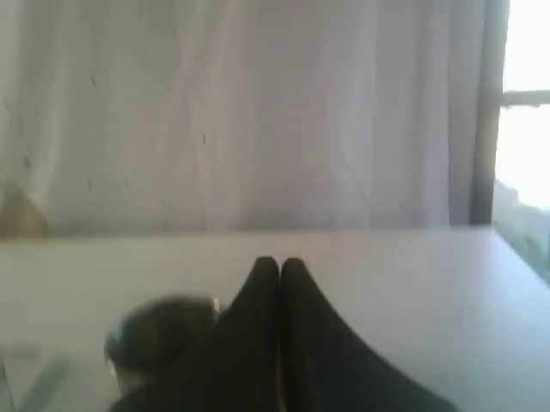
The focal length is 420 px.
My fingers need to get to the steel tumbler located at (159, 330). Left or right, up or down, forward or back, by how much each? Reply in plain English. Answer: Shift 10.1 cm left, 17.8 cm down and 21.0 cm forward.
